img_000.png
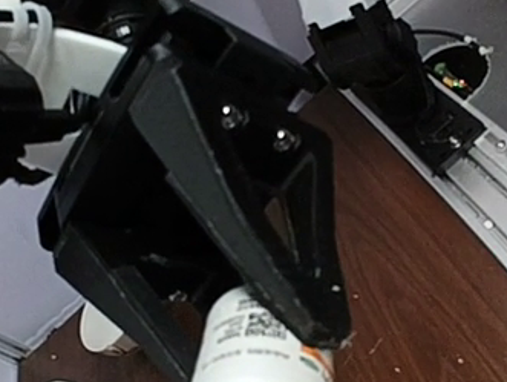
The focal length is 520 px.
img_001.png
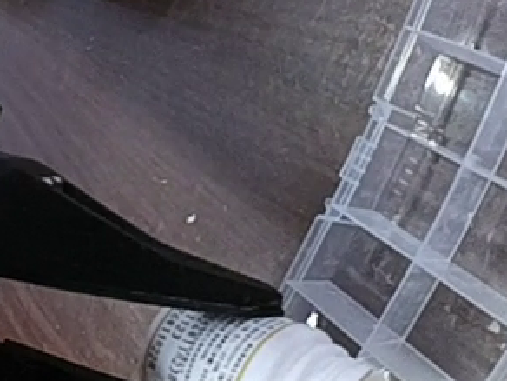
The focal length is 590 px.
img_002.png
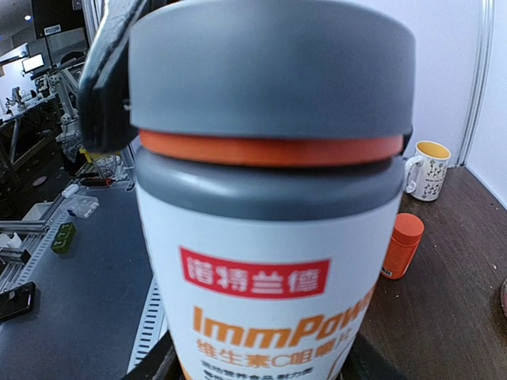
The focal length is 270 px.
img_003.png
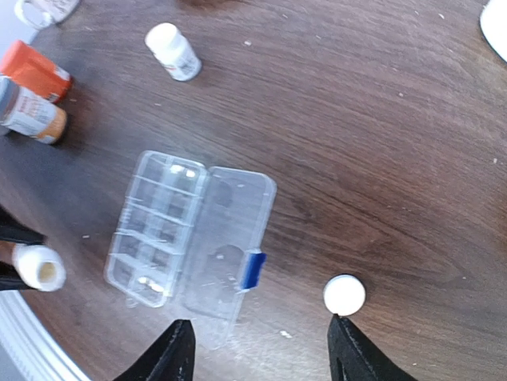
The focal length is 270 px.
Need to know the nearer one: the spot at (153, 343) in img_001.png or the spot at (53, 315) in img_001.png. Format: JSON {"answer": "spot at (153, 343) in img_001.png"}
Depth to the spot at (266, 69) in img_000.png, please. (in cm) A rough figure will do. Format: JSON {"answer_cm": 16}
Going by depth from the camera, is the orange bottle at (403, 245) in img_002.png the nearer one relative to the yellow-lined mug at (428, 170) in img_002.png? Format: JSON {"answer": true}
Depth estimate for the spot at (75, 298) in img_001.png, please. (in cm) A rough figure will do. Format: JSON {"answer_cm": 27}
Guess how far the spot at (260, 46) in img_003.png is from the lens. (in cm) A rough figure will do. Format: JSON {"answer_cm": 25}
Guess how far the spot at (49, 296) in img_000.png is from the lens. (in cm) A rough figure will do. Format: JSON {"answer_cm": 83}
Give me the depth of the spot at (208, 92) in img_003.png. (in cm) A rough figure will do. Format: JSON {"answer_cm": 25}
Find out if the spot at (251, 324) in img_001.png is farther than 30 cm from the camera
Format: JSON {"answer": false}
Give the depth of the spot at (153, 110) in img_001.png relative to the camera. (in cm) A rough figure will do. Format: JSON {"answer_cm": 25}
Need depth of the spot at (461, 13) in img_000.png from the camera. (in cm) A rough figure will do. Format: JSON {"answer_cm": 58}
